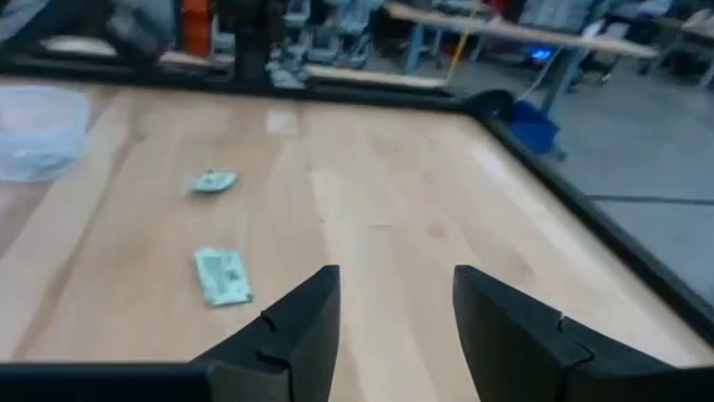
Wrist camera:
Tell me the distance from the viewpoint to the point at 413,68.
About 2.47 m from the camera.
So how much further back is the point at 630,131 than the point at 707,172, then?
Approximately 0.50 m.
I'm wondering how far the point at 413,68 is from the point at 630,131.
Close to 2.34 m.
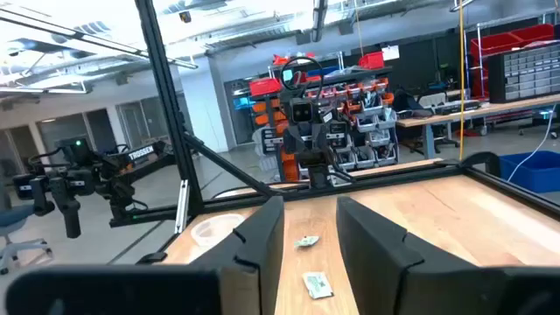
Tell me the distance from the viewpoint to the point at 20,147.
About 4.68 m from the camera.
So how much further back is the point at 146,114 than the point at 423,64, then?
Approximately 1.40 m.
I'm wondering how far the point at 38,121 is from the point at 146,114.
Close to 1.75 m.
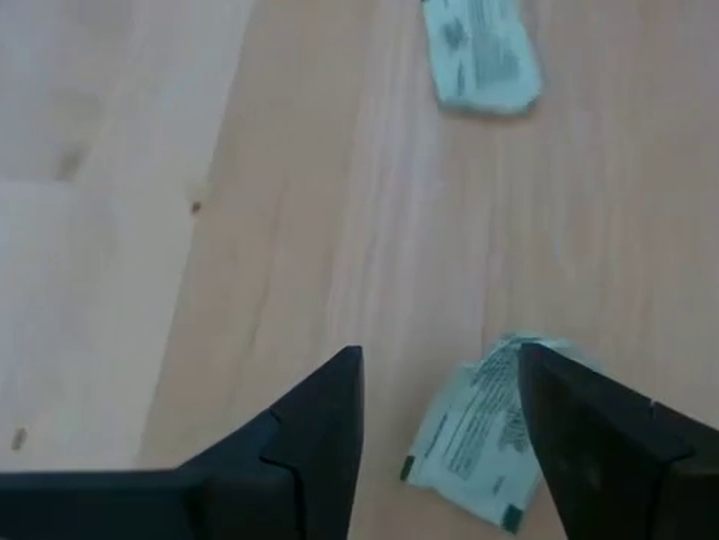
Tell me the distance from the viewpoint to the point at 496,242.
About 0.14 m from the camera.
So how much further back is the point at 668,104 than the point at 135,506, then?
Approximately 0.11 m.
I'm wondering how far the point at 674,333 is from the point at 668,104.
Close to 0.08 m.
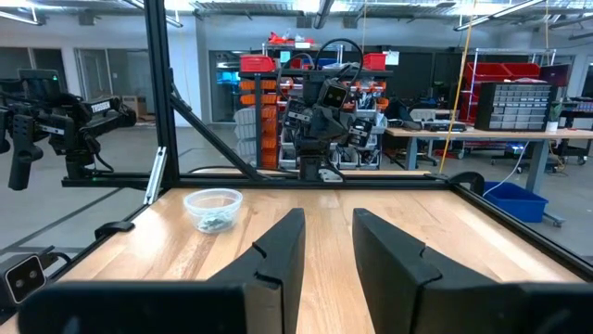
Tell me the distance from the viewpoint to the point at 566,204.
About 2.86 m from the camera.
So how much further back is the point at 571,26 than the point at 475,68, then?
Approximately 1.10 m.
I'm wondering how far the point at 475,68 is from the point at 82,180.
Close to 4.09 m.
